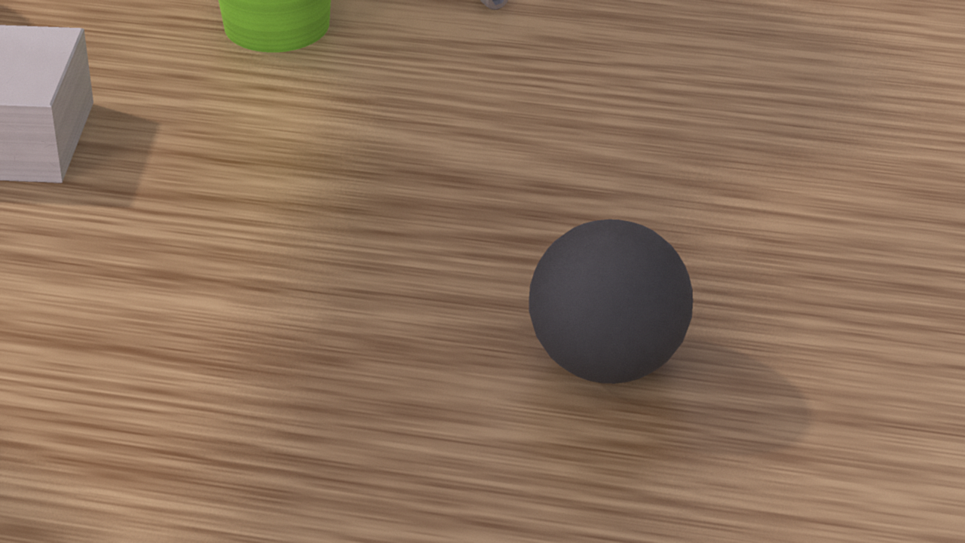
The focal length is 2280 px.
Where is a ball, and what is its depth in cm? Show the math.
Pixel: (611, 301)
Opposite edges: (611, 219), (611, 383)
Size in the image = 383 - 219 = 164 px
Actual size ≈ 5.6 cm
Depth = focal length * actual size / size in the image = 2280 * 5.6 / 164 = 77.9 cm
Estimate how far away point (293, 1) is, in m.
0.959
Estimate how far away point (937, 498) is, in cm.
75.0
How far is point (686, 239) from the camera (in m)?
0.865
